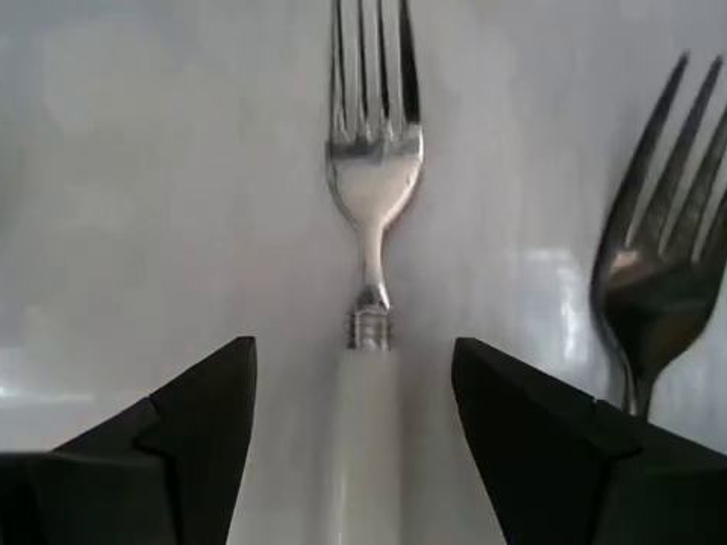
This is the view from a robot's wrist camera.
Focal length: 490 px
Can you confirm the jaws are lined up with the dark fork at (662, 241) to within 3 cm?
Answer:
No.
